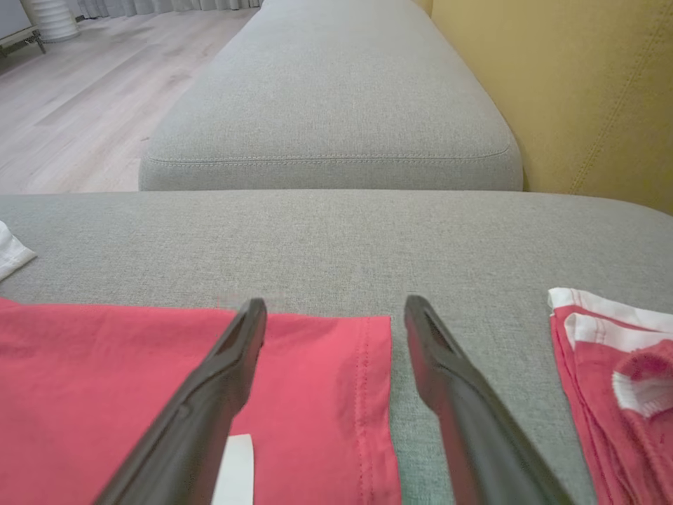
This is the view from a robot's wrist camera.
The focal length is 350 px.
> What's the depth to the spot at (293,318)? Answer in a sentence.
The spot at (293,318) appears at a camera distance of 19.7 centimetres.
> How far back from the lens is the spot at (156,370)? Answer in a sentence.
The distance between the lens and the spot at (156,370) is 17.9 centimetres.
> Depth difference? the spot at (90,185) vs. the spot at (643,422). Answer in a sentence.
The extra depth of the spot at (90,185) over the spot at (643,422) is 91.0 centimetres.
> Let me know the depth of the yellow backrest at (617,92). Answer in a sentence.
From where the picture was taken, the yellow backrest at (617,92) is about 37.9 centimetres away.
> The spot at (417,416) is less than 30 centimetres from camera, true? Answer yes or no.
yes
> I'd like the distance from the camera to the spot at (343,184). Answer in a sentence.
The spot at (343,184) lies at roughly 46.1 centimetres from the camera.
> How far is it from the spot at (343,184) over to the yellow backrest at (617,92)? Answer in a sentence.
In the real scene, the spot at (343,184) and the yellow backrest at (617,92) are separated by 31.6 centimetres, point to point.
> How far does the camera sit from the spot at (487,405)? Answer in a sentence.
The camera sees the spot at (487,405) at a depth of 6.7 centimetres.
